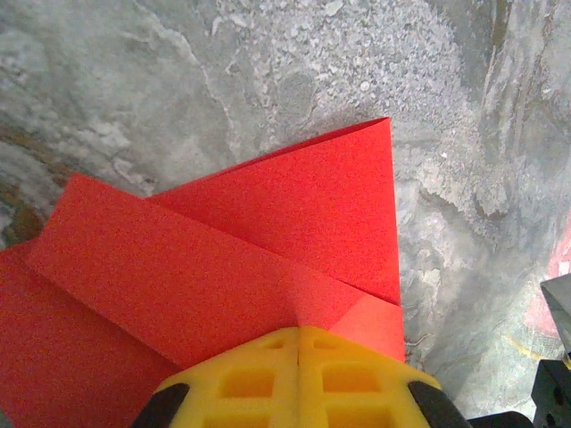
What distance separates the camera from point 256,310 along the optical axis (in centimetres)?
7.9

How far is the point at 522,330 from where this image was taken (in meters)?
0.23

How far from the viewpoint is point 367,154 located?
94 millimetres

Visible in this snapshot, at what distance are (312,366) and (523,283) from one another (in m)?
0.20

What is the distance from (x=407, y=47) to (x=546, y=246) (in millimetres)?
192

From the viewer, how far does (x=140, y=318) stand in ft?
0.21

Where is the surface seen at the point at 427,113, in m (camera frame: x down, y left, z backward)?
(-0.032, -0.044, -0.112)

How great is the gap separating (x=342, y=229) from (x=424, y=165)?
0.145 ft

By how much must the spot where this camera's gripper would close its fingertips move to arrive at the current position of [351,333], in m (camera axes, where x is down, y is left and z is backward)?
(-0.001, -0.016, -0.008)

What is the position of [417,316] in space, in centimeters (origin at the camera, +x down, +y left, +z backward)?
(4.0, -4.9, -13.4)

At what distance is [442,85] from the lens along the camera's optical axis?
4.48 inches

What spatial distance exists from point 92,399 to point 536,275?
25.0cm

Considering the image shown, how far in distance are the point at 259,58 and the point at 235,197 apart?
0.03 metres

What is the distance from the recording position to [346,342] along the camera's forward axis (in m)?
0.08

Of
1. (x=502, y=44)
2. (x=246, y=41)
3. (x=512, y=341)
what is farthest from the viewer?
(x=512, y=341)

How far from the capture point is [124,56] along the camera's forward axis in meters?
0.06

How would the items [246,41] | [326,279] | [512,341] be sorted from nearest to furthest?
1. [246,41]
2. [326,279]
3. [512,341]

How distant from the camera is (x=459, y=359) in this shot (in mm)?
170

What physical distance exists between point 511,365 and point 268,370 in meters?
0.23

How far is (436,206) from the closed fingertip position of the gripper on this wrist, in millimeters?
73

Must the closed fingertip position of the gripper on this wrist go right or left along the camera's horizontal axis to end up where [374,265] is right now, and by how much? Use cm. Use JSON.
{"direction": "right", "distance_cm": 2.3}

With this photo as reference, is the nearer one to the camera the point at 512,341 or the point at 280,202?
the point at 280,202

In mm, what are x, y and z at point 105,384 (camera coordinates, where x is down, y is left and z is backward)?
(31, 34, -63)

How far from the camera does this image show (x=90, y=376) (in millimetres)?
62

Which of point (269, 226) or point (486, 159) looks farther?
point (486, 159)

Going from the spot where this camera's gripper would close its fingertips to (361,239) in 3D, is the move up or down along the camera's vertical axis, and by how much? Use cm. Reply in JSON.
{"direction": "up", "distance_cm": 2.8}
